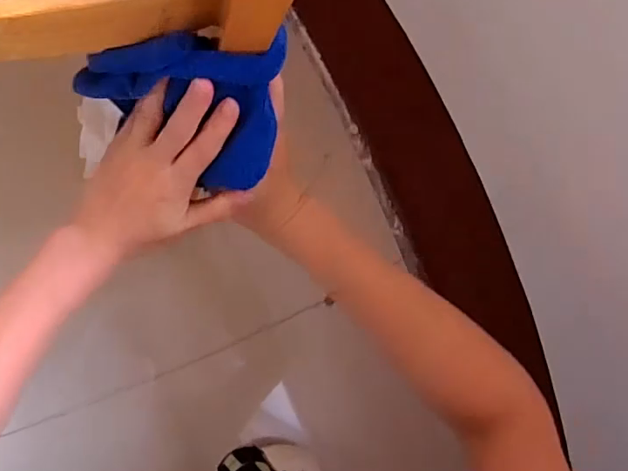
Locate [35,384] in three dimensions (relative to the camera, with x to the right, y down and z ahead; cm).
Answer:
(-36.1, 21.0, 63.5)

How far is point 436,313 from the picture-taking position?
1.229ft

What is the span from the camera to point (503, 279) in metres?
0.58

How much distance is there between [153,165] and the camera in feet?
1.05

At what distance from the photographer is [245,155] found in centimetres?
30.9

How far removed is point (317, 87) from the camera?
0.70 meters

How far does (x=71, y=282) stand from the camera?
311 millimetres

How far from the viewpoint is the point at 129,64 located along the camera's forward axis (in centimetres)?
27.2

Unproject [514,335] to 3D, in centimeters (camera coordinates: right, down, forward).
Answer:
(23.7, 11.6, 58.7)

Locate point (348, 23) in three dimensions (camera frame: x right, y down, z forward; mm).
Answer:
(50, -252, 620)

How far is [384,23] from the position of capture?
0.57 meters

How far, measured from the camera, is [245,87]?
0.28 m
